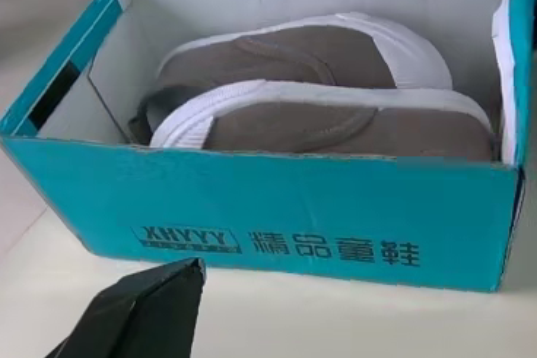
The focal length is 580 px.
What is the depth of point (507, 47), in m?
0.236
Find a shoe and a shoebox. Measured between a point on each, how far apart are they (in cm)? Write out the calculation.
Shoe: at (244, 117), depth ≈ 26.1 cm
Shoebox: at (423, 221), depth ≈ 23.6 cm
Offset across the image ≈ 9.2 cm
Depth offset = 26.1 - 23.6 = 2.5 cm
Total distance = √(offset across the image² + depth offset²) = √(9.2² + 2.5²) = 9.5 cm
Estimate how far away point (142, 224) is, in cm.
27.4
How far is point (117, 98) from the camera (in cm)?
30.6
